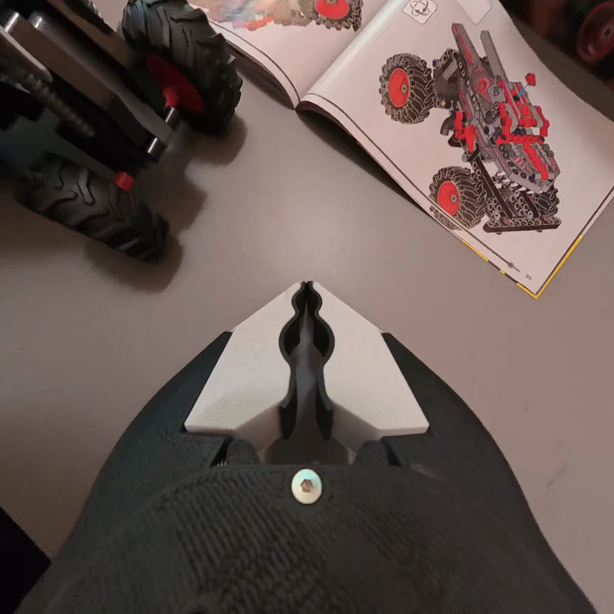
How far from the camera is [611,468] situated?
5.87 inches

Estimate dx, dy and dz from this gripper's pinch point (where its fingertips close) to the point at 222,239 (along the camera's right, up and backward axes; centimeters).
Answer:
(-5.2, 2.7, -0.5)

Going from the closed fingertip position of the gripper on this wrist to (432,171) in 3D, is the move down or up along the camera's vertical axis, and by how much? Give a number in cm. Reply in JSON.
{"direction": "up", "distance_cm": 7.0}

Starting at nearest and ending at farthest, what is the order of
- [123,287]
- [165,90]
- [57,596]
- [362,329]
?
[57,596], [362,329], [165,90], [123,287]

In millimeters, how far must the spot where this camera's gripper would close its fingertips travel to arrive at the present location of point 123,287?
109

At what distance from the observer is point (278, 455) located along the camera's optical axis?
0.147 meters

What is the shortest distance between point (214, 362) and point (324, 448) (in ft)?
0.326

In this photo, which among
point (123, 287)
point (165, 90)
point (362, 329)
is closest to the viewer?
point (362, 329)

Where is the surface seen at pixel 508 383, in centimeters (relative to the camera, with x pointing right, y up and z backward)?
(12.0, -4.5, -15.3)

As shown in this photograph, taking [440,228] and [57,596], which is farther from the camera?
[440,228]

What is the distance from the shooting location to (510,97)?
0.165 metres

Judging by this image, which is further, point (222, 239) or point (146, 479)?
point (222, 239)

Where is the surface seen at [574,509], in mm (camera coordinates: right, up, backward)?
(152, -116, -147)

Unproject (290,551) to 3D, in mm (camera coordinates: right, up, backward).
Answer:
(-3, -40, -42)

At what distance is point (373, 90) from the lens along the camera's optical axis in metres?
0.152

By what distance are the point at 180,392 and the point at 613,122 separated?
11.51 inches

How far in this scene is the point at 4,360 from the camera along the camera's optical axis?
0.485 feet

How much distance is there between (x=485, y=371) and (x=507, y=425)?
33 millimetres

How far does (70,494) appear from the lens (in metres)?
0.142

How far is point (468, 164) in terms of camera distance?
0.162 m

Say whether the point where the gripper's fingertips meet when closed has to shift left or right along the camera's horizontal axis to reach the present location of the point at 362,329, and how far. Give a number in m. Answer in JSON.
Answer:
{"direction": "right", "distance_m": 0.021}

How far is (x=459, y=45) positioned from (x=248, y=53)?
0.128 m

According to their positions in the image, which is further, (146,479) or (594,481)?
(594,481)

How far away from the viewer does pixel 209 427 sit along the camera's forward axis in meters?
0.064

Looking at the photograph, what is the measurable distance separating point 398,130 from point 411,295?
0.100 m

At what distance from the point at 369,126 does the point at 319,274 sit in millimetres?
92

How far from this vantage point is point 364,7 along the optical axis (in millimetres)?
164
